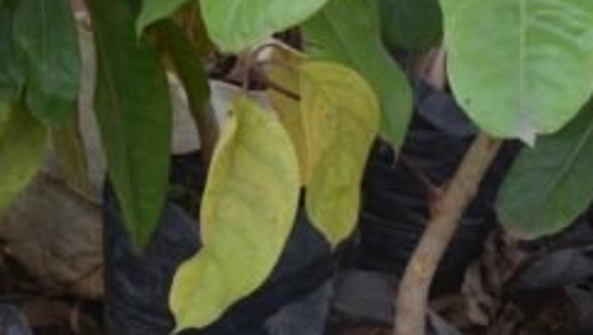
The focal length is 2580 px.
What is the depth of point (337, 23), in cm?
175.4
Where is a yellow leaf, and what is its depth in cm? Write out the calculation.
Pixel: (240, 216)
Edges: (201, 326), (272, 113)
Size in pixels = √((272 - 201)² + (326 - 113)²) = 225 px
True size ≈ 14.9 cm
Distance from the camera = focal length · true size / size in pixels = 2580 · 14.9 / 225 = 170.9 cm
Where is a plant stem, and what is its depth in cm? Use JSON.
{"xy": [418, 294], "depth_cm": 185.4}
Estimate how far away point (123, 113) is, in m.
1.930
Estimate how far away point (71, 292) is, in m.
2.537
